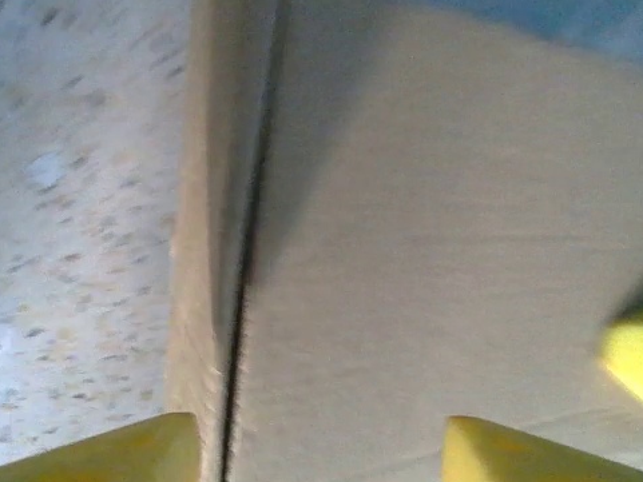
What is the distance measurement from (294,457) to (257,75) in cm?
8.8

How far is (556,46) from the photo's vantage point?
131 mm

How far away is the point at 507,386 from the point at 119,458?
12.2cm

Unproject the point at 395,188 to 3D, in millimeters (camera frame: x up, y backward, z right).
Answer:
(12, -118, 17)

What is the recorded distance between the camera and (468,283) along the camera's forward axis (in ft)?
0.449

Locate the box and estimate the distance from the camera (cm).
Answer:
[420,266], 12.7 cm

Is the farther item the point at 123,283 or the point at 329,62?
the point at 123,283

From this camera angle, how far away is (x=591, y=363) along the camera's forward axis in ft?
0.588

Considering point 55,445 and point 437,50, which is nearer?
point 437,50

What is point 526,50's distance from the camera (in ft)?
0.414

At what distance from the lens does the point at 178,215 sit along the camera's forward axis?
14.4cm

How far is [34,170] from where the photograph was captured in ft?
0.371

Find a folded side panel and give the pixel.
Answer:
(206,241)

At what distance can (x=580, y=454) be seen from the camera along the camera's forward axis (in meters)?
0.074

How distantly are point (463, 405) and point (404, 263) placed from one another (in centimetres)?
5.4

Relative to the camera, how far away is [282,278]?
11.0cm

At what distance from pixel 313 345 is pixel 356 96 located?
55mm

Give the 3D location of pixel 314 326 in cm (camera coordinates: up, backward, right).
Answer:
(-1.9, -11.8, -0.2)

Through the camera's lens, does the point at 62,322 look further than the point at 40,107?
Yes
